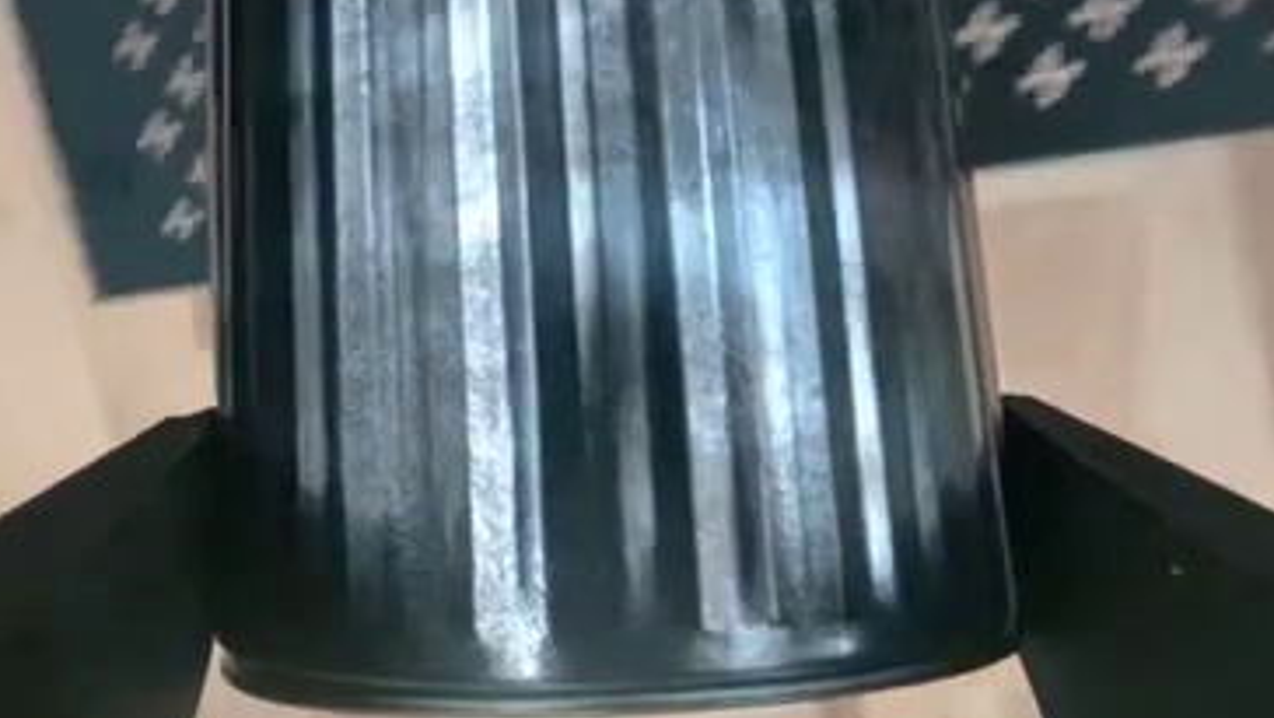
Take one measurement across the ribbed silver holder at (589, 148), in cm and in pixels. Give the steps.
Actual span ~ 6.4 cm
Edges: (218, 171), (957, 158)
Span in pixels = sqrt((957 - 218)**2 + (171 - 158)**2) = 739 px
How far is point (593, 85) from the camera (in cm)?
8.5
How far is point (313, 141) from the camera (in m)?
0.092
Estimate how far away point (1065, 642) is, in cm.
8.5
